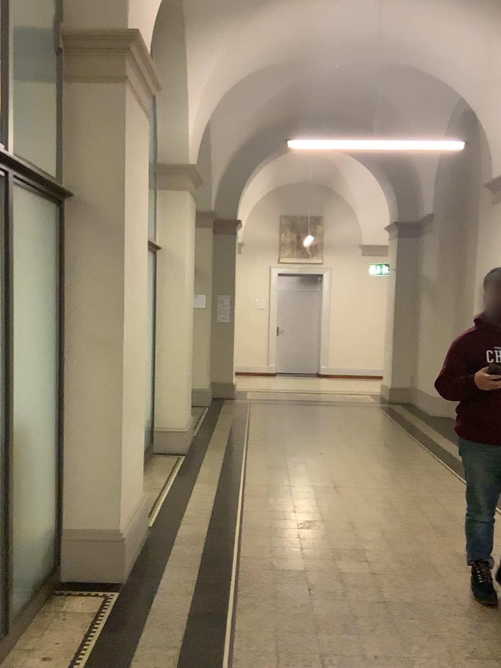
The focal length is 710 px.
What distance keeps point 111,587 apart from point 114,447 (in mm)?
764

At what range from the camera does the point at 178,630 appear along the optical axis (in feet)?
11.0

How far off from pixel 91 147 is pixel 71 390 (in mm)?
1354

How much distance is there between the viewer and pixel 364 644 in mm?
3285

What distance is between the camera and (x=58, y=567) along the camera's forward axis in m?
4.02

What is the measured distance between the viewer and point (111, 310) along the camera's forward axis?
3970 millimetres

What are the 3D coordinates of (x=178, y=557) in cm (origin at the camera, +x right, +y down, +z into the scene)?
(-45, 138, 434)

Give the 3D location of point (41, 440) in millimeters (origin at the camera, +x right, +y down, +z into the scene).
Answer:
(-1172, 598, 3944)

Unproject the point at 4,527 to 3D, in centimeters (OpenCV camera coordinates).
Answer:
(-108, 85, 308)

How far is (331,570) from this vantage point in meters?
4.18

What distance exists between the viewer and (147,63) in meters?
4.43

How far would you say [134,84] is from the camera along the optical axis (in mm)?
4135

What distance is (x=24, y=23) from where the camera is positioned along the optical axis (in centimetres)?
334

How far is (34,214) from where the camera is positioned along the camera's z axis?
11.8 ft
